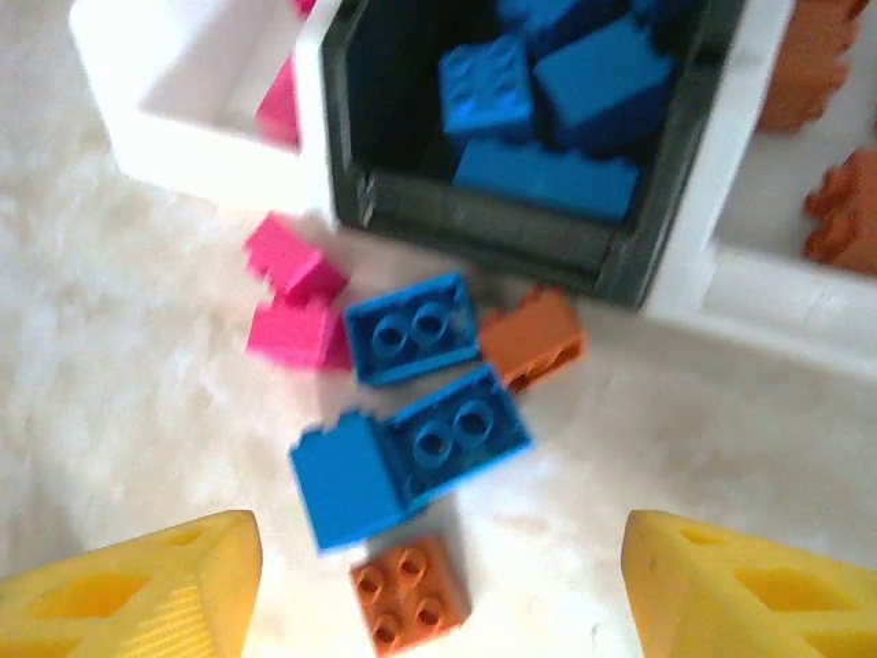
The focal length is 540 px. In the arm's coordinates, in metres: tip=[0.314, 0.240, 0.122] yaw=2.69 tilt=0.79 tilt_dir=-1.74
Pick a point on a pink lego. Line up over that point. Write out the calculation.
Pink lego: at (293, 266)
Spot straight below the gripper: (523, 518)
Error right in the picture: about -0.082 m
Error up in the picture: about 0.095 m
Picture right, in the arm's axes = (cos(yaw), sin(yaw)) = (cos(2.69), sin(2.69)) = (-0.900, 0.436)
Picture up, in the arm's axes = (-sin(yaw), cos(yaw)) = (-0.436, -0.900)
Move = error right * picture right + error up * picture up = -0.082 * (-0.900, 0.436) + 0.095 * (-0.436, -0.900) = (0.032, -0.121) m
Goal = tip + move = (0.314, 0.240) + (0.032, -0.121) = (0.346, 0.119) m
Distance to move = sqrt(0.032^2 + (-0.121)^2) = 0.125 m
Lined up before moving (within 0.02 m)? 0.125 >= 0.02, so no
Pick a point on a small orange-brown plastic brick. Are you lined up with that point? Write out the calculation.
Small orange-brown plastic brick: at (530, 342)
Spot straight below the gripper: (523, 518)
Error right in the picture: about 0.009 m
Error up in the picture: about 0.058 m
Picture right, in the arm's axes = (cos(yaw), sin(yaw)) = (cos(2.69), sin(2.69)) = (-0.900, 0.436)
Picture up, in the arm's axes = (-sin(yaw), cos(yaw)) = (-0.436, -0.900)
Move = error right * picture right + error up * picture up = 0.009 * (-0.900, 0.436) + 0.058 * (-0.436, -0.900) = (-0.033, -0.048) m
Goal = tip + move = (0.314, 0.240) + (-0.033, -0.048) = (0.281, 0.192) m
Distance to move = sqrt((-0.033)^2 + (-0.048)^2) = 0.058 m
Lined up (within 0.02 m)? 0.058 >= 0.02, so no
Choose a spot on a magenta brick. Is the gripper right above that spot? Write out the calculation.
Magenta brick: at (296, 336)
Spot straight below the gripper: (523, 518)
Error right in the picture: about -0.078 m
Error up in the picture: about 0.065 m
Picture right, in the arm's axes = (cos(yaw), sin(yaw)) = (cos(2.69), sin(2.69)) = (-0.900, 0.436)
Picture up, in the arm's axes = (-sin(yaw), cos(yaw)) = (-0.436, -0.900)
Move = error right * picture right + error up * picture up = -0.078 * (-0.900, 0.436) + 0.065 * (-0.436, -0.900) = (0.042, -0.093) m
Goal = tip + move = (0.314, 0.240) + (0.042, -0.093) = (0.356, 0.147) m
Distance to move = sqrt(0.042^2 + (-0.093)^2) = 0.102 m
Lined up (within 0.02 m)? 0.102 >= 0.02, so no
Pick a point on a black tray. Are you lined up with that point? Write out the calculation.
Black tray: at (370, 48)
Spot straight below the gripper: (523, 518)
Error right in the picture: about -0.035 m
Error up in the picture: about 0.153 m
Picture right, in the arm's axes = (cos(yaw), sin(yaw)) = (cos(2.69), sin(2.69)) = (-0.900, 0.436)
Picture up, in the arm's axes = (-sin(yaw), cos(yaw)) = (-0.436, -0.900)
Move = error right * picture right + error up * picture up = -0.035 * (-0.900, 0.436) + 0.153 * (-0.436, -0.900) = (-0.035, -0.153) m
Goal = tip + move = (0.314, 0.240) + (-0.035, -0.153) = (0.279, 0.087) m
Distance to move = sqrt((-0.035)^2 + (-0.153)^2) = 0.157 m
Lined up (within 0.02 m)? 0.157 >= 0.02, so no
